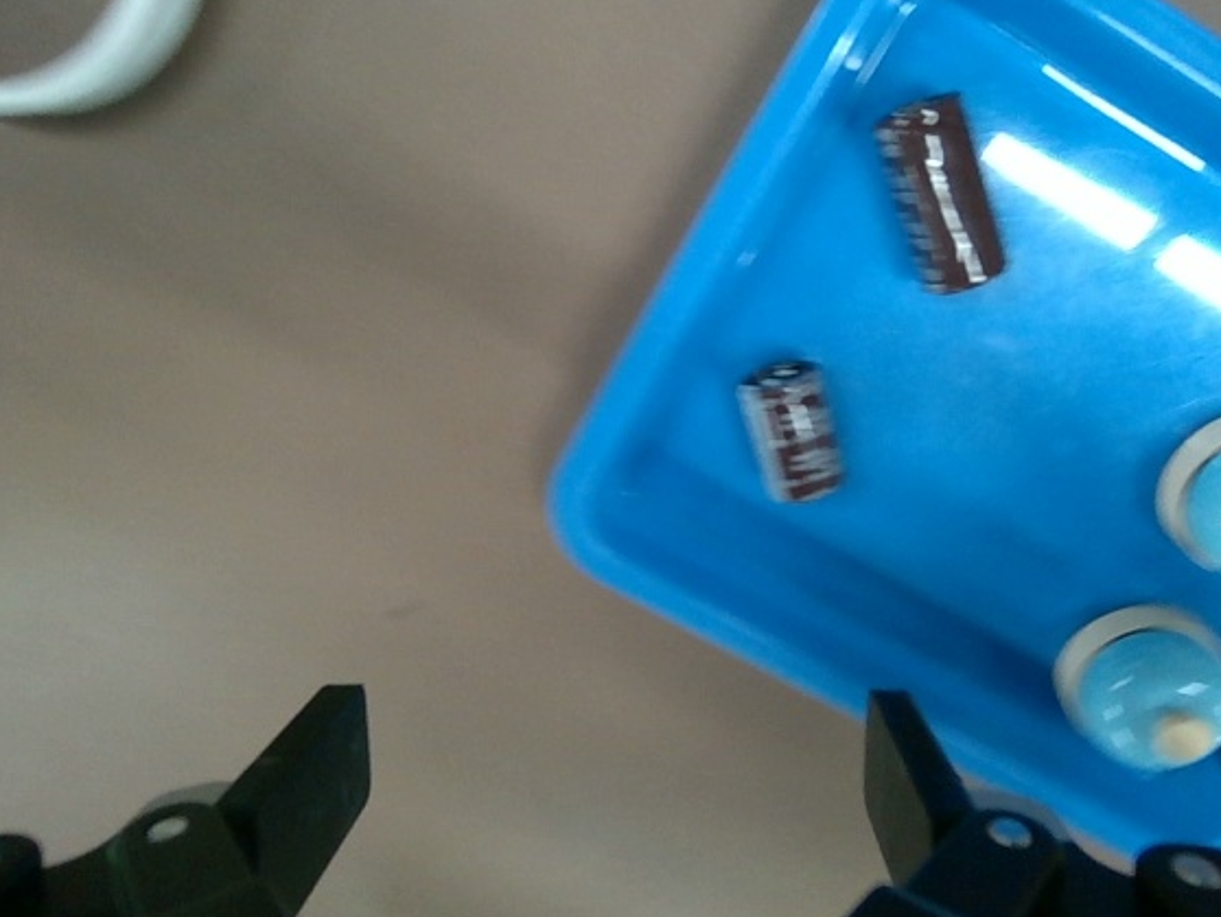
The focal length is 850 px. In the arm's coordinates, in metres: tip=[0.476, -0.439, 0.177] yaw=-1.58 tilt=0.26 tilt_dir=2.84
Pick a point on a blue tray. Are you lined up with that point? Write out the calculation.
Blue tray: pixel (685, 427)
Spot straight below the gripper: (678, 419)
Offset right in the image ≈ 0.003 m
Offset up in the image ≈ -0.004 m
Image right, in the arm's axes = (cos(yaw), sin(yaw)) = (cos(-1.58), sin(-1.58)) = (-0.009, -1.000)
Image up, in the arm's axes = (-sin(yaw), cos(yaw)) = (1.000, -0.009)
Move = offset right * image right + offset up * image up = 0.003 * (-0.009, -1.000) + (-0.004) * (1.000, -0.009) = (-0.004, -0.003) m
Goal = tip + move = (0.476, -0.439) + (-0.004, -0.003) = (0.472, -0.442) m
Distance to move = sqrt((-0.004)^2 + (-0.003)^2) = 0.005 m
Lined up (within 0.02 m)? 0.005 < 0.02, so yes
